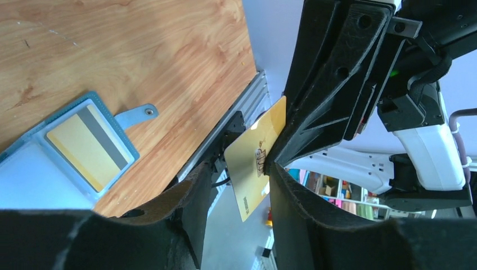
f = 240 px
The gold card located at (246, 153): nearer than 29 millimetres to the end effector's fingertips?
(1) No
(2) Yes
2
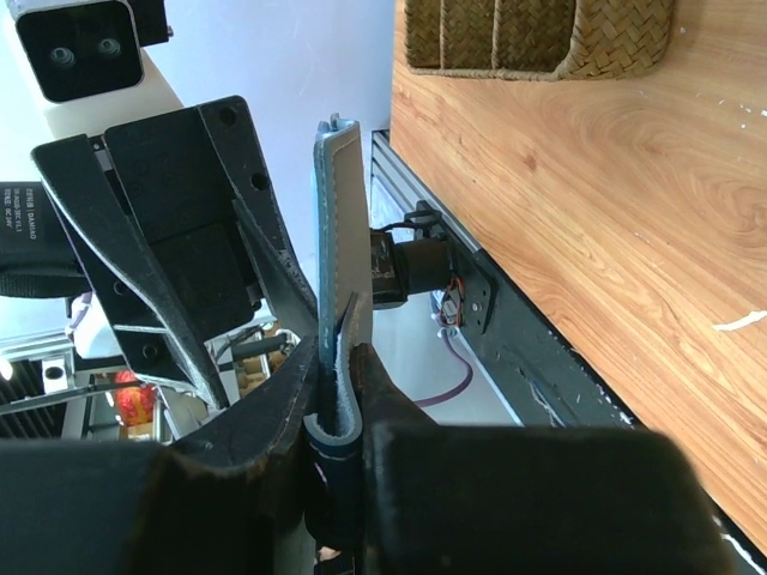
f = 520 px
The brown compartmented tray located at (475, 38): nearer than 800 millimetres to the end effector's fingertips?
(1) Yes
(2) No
1
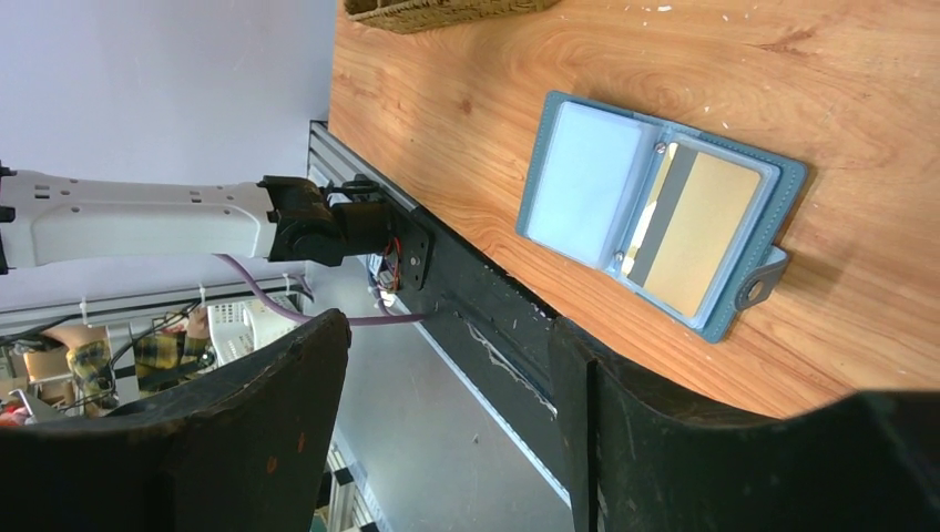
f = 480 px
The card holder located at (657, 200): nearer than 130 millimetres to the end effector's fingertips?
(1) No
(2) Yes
1
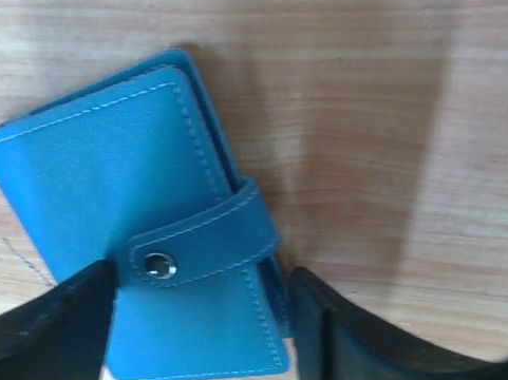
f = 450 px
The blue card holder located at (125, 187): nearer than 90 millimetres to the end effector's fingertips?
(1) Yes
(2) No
1
